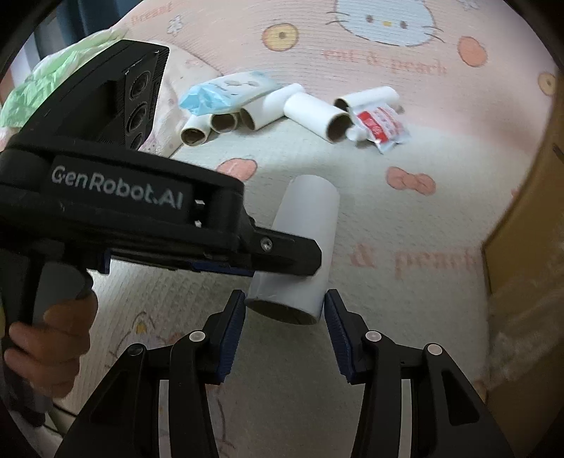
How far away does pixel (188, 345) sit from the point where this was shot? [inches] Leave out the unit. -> 2.8
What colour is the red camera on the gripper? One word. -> Black
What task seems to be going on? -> Picking up a white tube
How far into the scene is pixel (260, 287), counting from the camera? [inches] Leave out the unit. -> 4.5
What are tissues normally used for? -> Wiping noses or hands
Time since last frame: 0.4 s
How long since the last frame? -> 0.4 s
